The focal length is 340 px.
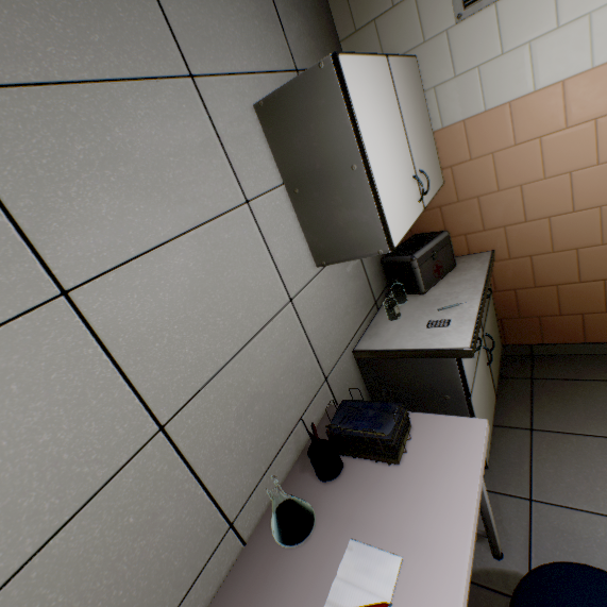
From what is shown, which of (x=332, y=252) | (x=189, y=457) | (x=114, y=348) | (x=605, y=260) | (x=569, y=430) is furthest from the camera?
(x=605, y=260)

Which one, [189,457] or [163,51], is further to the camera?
[163,51]

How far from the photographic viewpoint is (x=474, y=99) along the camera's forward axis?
2162 mm

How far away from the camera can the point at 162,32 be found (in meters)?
1.21

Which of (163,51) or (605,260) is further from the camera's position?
(605,260)

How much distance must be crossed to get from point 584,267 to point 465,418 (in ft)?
5.47

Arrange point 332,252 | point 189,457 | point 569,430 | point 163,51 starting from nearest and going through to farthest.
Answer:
1. point 189,457
2. point 163,51
3. point 332,252
4. point 569,430

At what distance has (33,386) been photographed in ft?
2.62

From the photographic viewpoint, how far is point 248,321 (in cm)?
139

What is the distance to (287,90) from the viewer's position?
1.43 m

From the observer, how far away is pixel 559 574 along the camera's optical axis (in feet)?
3.55

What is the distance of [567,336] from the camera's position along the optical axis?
2587 millimetres

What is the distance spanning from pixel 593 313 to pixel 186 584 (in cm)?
288

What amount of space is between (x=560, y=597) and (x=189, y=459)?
122cm

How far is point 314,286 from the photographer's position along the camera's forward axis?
181cm

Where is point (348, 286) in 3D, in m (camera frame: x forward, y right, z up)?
(2.10, 0.27, 0.10)

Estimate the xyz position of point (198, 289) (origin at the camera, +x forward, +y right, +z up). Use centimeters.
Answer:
(121, -38, 5)

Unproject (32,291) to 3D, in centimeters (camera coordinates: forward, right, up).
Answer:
(82, -67, 3)

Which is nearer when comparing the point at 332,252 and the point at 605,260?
the point at 332,252

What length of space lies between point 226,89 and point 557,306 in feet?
8.46

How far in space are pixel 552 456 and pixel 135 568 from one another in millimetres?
2203

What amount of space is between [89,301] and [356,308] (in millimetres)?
1547

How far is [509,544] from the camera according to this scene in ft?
5.52
